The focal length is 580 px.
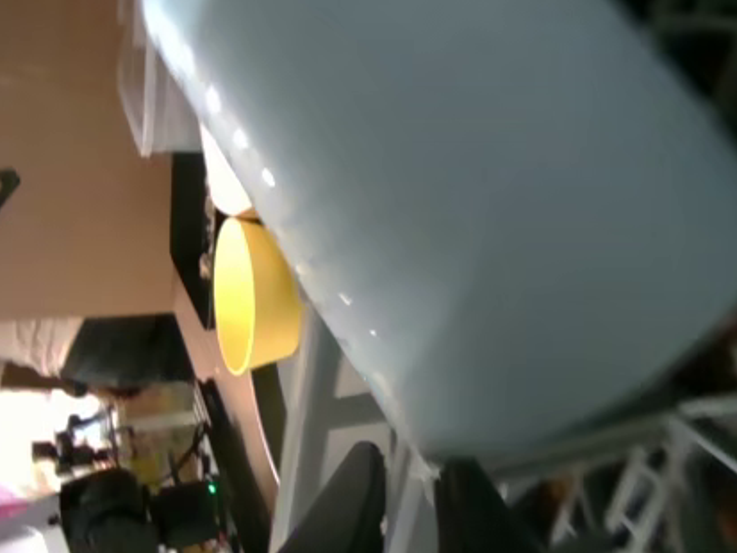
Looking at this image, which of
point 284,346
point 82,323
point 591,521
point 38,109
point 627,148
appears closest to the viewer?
point 627,148

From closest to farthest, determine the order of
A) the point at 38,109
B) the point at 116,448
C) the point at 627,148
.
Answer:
1. the point at 627,148
2. the point at 38,109
3. the point at 116,448

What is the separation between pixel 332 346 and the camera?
0.521ft

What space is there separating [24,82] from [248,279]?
23.49 inches

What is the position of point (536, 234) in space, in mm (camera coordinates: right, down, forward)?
(29, -7, 98)

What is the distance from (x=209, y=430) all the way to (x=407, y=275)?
0.654 metres

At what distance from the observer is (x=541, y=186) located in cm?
9.7

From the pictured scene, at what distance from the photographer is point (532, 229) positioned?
98 millimetres

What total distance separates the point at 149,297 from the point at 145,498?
0.551 meters

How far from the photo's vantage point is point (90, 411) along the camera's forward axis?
7.191 feet

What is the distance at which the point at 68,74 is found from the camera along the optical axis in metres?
0.867

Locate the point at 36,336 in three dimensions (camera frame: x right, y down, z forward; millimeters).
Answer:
(-658, 118, 1196)

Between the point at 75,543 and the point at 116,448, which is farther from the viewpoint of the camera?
the point at 116,448

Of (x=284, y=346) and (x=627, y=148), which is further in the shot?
(x=284, y=346)

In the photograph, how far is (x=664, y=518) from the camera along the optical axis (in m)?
0.156

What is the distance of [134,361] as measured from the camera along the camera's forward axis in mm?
1305

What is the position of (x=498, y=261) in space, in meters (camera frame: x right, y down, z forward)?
(0.023, -0.003, 0.099)

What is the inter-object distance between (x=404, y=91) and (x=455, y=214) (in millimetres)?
23

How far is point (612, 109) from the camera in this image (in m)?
0.098

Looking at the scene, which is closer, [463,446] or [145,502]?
[463,446]

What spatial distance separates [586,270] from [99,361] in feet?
4.370

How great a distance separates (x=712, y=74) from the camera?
0.472 ft

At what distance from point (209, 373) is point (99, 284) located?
35.1 cm
